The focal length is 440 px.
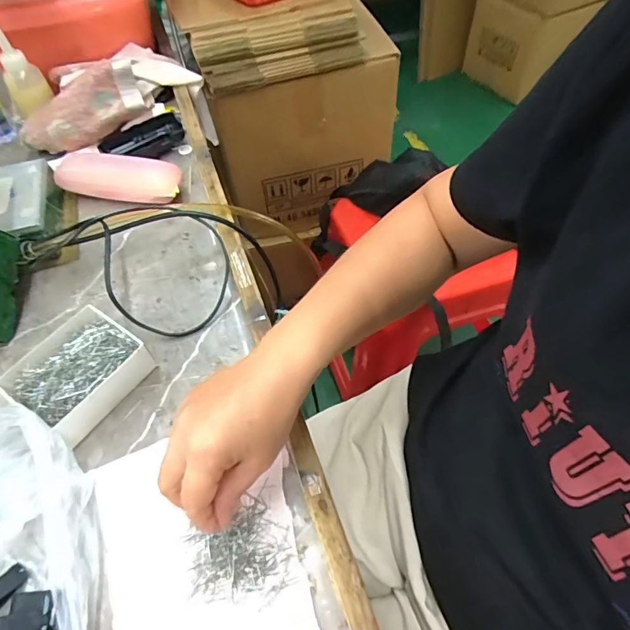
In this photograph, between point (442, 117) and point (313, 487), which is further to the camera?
point (442, 117)

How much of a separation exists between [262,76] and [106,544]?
630 millimetres

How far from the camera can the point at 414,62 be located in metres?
1.95

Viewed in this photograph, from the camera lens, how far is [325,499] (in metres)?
0.32

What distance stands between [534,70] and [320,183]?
132.9 cm

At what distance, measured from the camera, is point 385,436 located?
0.41 m

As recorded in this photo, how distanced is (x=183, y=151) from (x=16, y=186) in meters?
0.20

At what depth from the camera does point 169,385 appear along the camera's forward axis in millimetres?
404

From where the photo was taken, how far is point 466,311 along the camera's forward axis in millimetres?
705

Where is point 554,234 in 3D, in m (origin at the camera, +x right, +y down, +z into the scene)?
(0.133, -0.044, 0.248)

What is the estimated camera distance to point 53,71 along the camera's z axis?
0.63 metres

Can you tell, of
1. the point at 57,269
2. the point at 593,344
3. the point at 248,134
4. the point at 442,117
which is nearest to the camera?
the point at 593,344

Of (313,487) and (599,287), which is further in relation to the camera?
(313,487)

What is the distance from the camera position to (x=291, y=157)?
0.79 m

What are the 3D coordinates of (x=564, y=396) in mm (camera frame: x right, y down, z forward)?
(123, 40, 219)

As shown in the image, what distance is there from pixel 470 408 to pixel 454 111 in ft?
5.34

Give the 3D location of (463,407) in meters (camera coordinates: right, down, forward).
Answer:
(0.113, 0.070, 0.338)

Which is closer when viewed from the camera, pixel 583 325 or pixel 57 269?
pixel 583 325

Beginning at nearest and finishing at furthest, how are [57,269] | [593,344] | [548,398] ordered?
1. [593,344]
2. [548,398]
3. [57,269]

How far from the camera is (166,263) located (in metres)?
0.49

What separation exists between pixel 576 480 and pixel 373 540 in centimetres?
22.4

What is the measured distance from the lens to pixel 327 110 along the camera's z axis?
0.74 m

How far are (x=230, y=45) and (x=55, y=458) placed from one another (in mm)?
590
